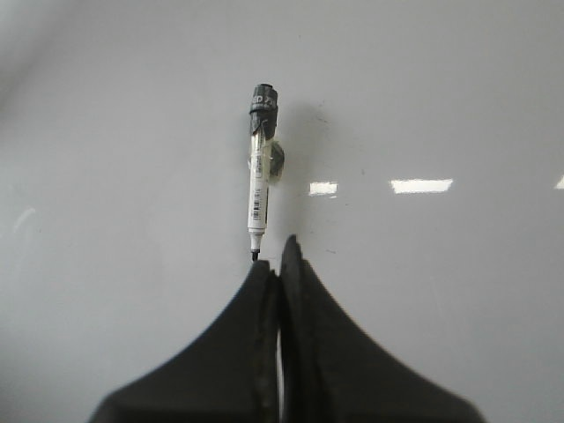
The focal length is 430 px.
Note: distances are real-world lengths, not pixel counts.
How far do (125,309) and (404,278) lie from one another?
0.754ft

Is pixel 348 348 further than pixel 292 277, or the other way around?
pixel 292 277

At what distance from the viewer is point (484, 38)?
366 millimetres

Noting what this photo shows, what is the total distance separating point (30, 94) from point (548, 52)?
437mm

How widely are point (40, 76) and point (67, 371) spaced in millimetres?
246

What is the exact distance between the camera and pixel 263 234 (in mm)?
359

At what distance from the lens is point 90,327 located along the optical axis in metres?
0.357

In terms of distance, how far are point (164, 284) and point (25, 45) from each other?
0.233 m

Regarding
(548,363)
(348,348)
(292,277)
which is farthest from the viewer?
(548,363)

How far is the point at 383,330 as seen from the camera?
35.2 centimetres

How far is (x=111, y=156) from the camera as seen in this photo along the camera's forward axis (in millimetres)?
362

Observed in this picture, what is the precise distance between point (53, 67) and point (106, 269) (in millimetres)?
175

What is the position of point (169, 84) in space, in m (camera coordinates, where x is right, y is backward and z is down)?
(-0.095, -0.365, -0.091)

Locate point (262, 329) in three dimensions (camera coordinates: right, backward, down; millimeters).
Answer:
(-4, -89, 28)

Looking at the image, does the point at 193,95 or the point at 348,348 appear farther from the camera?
the point at 193,95

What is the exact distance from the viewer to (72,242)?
0.360 m

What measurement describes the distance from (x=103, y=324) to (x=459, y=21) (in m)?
0.389

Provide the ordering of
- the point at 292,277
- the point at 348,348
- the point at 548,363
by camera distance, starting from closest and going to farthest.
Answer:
1. the point at 348,348
2. the point at 292,277
3. the point at 548,363

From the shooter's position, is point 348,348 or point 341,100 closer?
point 348,348

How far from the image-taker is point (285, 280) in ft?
0.381

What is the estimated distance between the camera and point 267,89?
13.09 inches

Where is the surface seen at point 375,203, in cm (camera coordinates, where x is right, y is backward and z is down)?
(7.7, -35.8, 0.9)

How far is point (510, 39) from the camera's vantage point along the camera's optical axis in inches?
14.42
